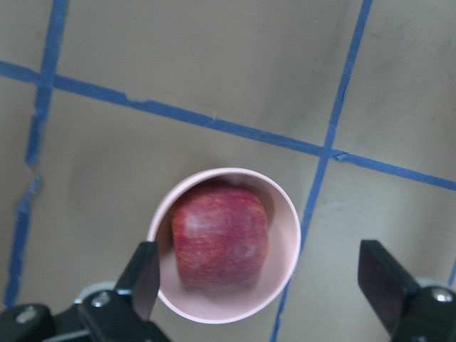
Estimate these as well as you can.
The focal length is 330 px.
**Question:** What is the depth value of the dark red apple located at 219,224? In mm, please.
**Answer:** 230

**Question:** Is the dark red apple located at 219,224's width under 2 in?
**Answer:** No

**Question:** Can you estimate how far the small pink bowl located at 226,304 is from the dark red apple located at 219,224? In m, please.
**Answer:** 0.082

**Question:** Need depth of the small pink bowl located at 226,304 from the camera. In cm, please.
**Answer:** 27.0

